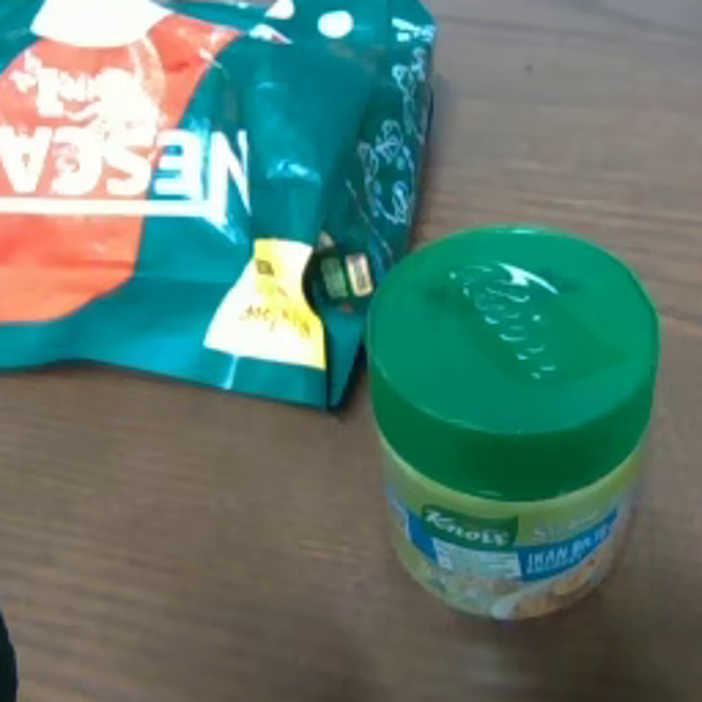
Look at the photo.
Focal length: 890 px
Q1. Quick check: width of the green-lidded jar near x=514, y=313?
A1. ~0.060 m.

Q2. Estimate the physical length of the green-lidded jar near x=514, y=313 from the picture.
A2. ~0.099 m.

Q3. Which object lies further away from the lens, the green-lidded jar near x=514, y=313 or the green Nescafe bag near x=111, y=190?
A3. The green Nescafe bag.

